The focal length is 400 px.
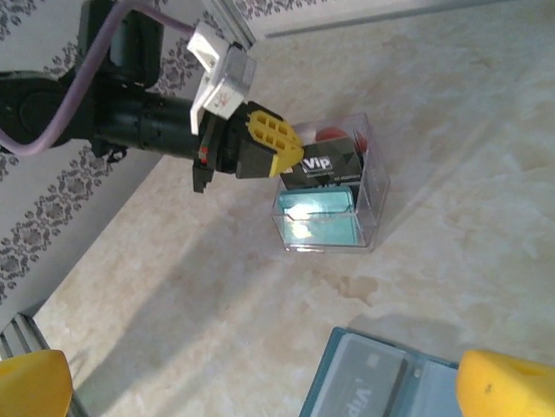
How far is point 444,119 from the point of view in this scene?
1.485 feet

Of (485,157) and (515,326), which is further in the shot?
(485,157)

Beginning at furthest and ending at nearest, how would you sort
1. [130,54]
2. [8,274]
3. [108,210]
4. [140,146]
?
[108,210] > [8,274] > [140,146] > [130,54]

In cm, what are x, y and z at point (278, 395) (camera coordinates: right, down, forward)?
(0.1, 16.9, 35.2)

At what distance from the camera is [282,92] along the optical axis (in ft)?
2.211

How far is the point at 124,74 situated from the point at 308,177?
208 mm

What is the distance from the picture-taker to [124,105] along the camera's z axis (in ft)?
1.148

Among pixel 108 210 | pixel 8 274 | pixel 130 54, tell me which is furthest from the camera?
pixel 108 210

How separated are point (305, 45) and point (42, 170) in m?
0.524

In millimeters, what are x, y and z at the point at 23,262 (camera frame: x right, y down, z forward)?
(-458, 97, 686)

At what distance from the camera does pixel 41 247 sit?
0.702 m

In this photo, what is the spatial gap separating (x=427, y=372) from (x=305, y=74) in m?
0.515

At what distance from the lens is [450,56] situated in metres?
0.511

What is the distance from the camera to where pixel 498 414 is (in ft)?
0.261

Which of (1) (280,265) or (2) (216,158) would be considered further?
(1) (280,265)

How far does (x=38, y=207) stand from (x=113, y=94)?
0.453 metres

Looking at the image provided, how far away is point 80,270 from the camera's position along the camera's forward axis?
0.669m

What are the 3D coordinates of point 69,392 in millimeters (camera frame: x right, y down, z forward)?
(-51, 45, 92)

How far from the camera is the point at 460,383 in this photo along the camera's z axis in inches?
3.70

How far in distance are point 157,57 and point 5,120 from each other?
0.134m

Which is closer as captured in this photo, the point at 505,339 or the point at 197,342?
the point at 505,339

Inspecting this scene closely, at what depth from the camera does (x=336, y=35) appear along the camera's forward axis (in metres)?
0.696
